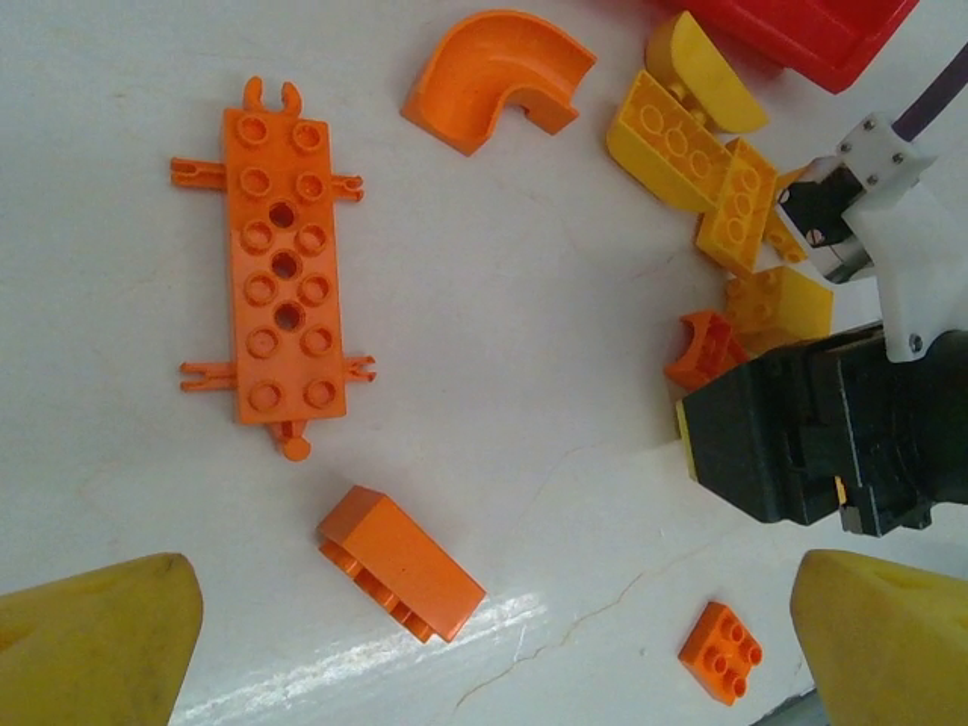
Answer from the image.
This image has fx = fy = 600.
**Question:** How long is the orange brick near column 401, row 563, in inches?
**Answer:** 2.2

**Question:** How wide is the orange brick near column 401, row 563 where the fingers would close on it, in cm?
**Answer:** 2.6

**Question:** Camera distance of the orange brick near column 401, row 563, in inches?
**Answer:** 6.9

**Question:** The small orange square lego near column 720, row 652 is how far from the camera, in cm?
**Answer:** 26.1

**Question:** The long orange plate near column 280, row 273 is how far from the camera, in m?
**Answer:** 0.186

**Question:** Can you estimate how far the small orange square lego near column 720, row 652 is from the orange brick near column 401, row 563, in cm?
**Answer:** 17.0

